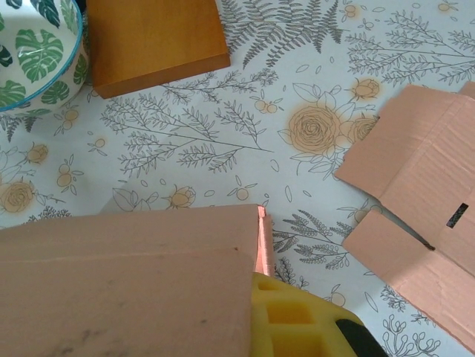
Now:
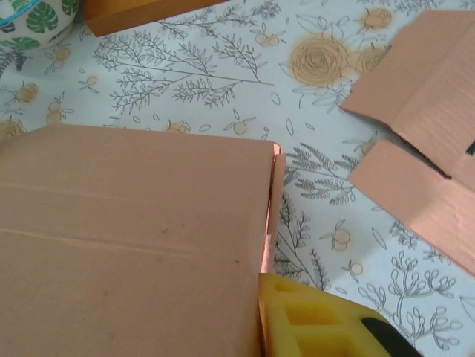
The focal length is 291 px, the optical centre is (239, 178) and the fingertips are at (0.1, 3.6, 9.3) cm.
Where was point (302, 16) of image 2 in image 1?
[298, 84]
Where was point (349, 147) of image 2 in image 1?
[343, 214]
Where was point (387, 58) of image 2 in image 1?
[376, 129]
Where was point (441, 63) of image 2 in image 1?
[424, 142]
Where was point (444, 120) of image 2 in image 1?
[427, 195]
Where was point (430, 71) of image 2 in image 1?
[414, 149]
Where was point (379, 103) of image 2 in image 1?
[369, 176]
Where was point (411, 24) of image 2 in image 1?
[396, 97]
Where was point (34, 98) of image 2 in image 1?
[44, 159]
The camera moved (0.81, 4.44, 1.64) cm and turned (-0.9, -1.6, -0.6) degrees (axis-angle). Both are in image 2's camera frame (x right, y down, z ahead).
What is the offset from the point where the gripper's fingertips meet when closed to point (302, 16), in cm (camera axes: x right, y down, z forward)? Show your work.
Same point in image 1: (298, 84)
Lens distortion: small
Corrected for the turn = (298, 84) rotated by (0.9, 1.6, 0.6) degrees = (308, 79)
Disparity in y = 79 - 16 = 63 px
Pixels from centre = 79 - 178 = -99 px
Depth = (focal length · move down - pixels from centre · move ahead) / disparity = (291 · 4.44 - (-99) · 1.64) / 63 = (1292.04 - (-162.36)) / 63 = 1454.4 / 63 = 23.1 cm
Right of the camera = (x - centre x) · depth / focal length = (302 - 239) · 23.1 / 291 = 5.0 cm
Down from the camera = (y - centre y) · depth / focal length = (16 - 178) · 23.1 / 291 = -12.9 cm
From the fingertips = (right, down, depth) - fingertips = (5.0, -12.9, 23.1) - (0.1, 3.6, 9.3) = (4.9, -16.5, 13.8) cm
If I closed now, would that point be between the fingertips? no
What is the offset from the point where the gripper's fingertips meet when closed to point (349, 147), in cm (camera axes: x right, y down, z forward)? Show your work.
Same point in image 1: (343, 214)
Lens distortion: small
Corrected for the turn = (343, 214) rotated by (0.9, 1.6, 0.6) degrees = (352, 211)
Disparity in y = 211 - 147 = 64 px
Pixels from centre = 211 - 178 = 33 px
Depth = (focal length · move down - pixels from centre · move ahead) / disparity = (291 · 4.44 - 33 · 1.64) / 64 = (1292.04 - 54.12) / 64 = 1237.92 / 64 = 19.3 cm
Right of the camera = (x - centre x) · depth / focal length = (349 - 239) · 19.3 / 291 = 7.3 cm
Down from the camera = (y - centre y) · depth / focal length = (147 - 178) · 19.3 / 291 = -2.1 cm
From the fingertips = (right, down, depth) - fingertips = (7.3, -2.1, 19.3) - (0.1, 3.6, 9.3) = (7.2, -5.7, 10.0) cm
If I closed now, would that point be between the fingertips? no
